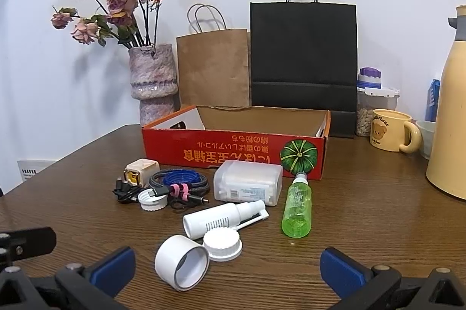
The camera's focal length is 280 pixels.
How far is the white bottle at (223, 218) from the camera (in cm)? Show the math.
True size: about 10.0 cm
Endpoints: (184, 228), (265, 208)
Apparent size = sqrt((265 - 184)^2 + (228 - 208)^2) = 83 px
Depth = focal length * true size / apparent size = 280 * 10.0 / 83 = 33.7 cm
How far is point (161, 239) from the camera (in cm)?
31.4
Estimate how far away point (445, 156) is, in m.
0.36
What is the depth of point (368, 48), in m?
0.64
